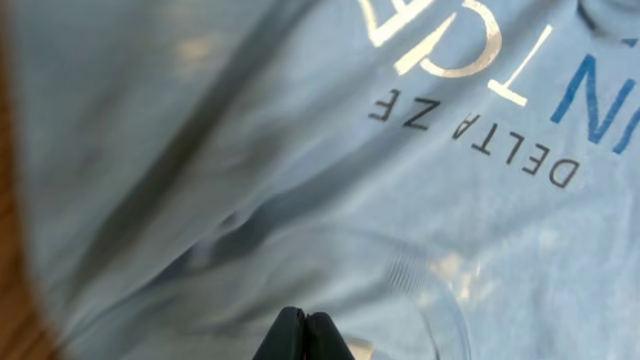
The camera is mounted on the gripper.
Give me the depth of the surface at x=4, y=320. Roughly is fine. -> 7 inches
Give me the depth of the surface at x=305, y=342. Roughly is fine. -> 3 inches
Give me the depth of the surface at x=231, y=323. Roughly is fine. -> 8 inches
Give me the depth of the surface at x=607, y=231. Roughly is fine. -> 9 inches
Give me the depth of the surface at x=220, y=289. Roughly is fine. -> 7 inches
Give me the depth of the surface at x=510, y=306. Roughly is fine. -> 9 inches
